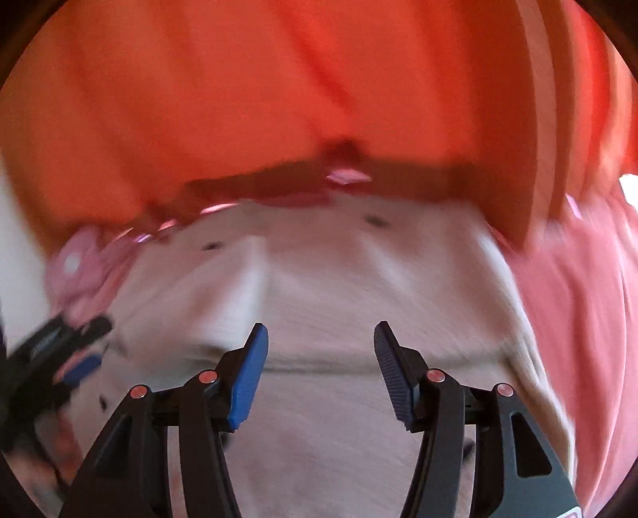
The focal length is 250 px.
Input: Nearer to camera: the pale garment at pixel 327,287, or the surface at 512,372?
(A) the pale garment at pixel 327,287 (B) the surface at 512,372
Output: B
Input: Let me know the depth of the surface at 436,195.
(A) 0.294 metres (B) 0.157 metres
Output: A
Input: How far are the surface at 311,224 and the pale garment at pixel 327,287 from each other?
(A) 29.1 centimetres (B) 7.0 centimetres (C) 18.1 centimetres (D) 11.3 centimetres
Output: D
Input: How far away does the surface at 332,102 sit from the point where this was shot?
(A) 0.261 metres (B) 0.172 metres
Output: A
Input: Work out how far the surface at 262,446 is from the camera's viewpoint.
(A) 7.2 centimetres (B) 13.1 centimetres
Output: B
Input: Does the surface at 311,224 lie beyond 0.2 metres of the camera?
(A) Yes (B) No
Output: A
